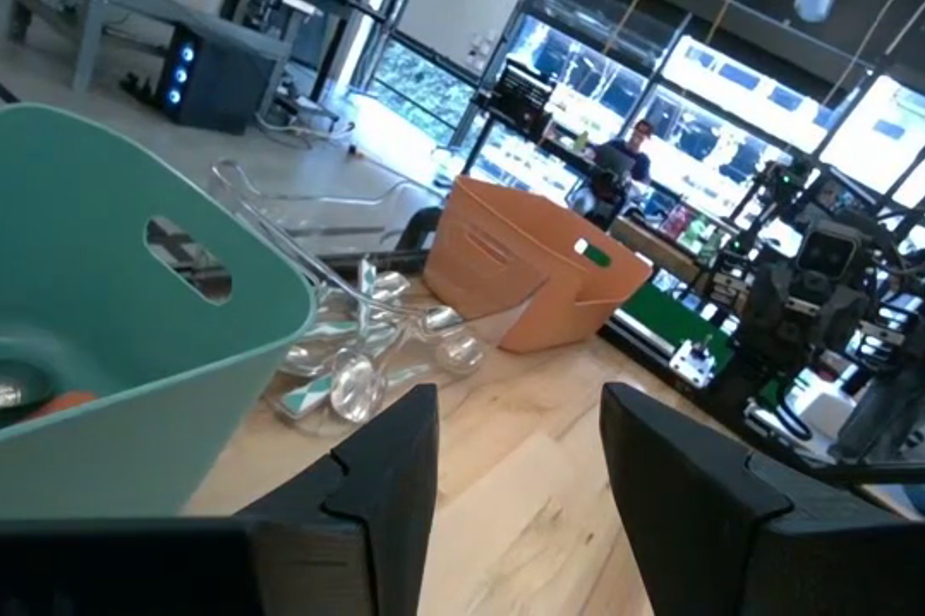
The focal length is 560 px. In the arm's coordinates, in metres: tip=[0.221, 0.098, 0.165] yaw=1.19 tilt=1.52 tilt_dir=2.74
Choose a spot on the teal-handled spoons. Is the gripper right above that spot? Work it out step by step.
Teal-handled spoons: at (352, 349)
Spot straight below the gripper: below the image
Gap right in the image ≈ -0.027 m
Gap up in the image ≈ 0.280 m
Image right, in the arm's axes = (cos(yaw), sin(yaw)) = (cos(1.19), sin(1.19)) = (0.372, 0.928)
Image up, in the arm's axes = (-sin(yaw), cos(yaw)) = (-0.928, 0.372)
Move = gap right * image right + gap up * image up = -0.027 * (0.372, 0.928) + 0.280 * (-0.928, 0.372) = (-0.270, 0.079) m
Goal = tip + move = (0.221, 0.098) + (-0.270, 0.079) = (-0.049, 0.177) m
Length of the move = sqrt((-0.270)^2 + 0.079^2) = 0.281 m
Lined up (within 0.02 m)? 0.281 >= 0.02, so no
